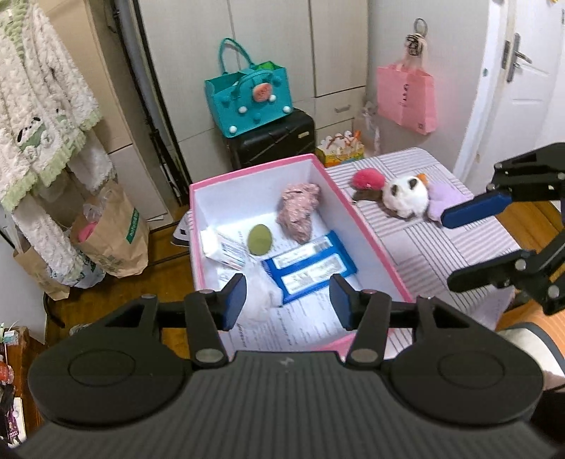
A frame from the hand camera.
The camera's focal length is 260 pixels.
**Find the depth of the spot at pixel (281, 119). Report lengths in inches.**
About 39 inches

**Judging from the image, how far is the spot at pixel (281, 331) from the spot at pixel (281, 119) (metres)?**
About 0.85 metres

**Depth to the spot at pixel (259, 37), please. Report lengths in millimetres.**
About 866 millimetres

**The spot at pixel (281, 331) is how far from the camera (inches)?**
About 13 inches

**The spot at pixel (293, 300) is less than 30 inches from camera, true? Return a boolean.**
True

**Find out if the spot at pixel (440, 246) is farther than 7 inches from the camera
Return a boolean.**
True

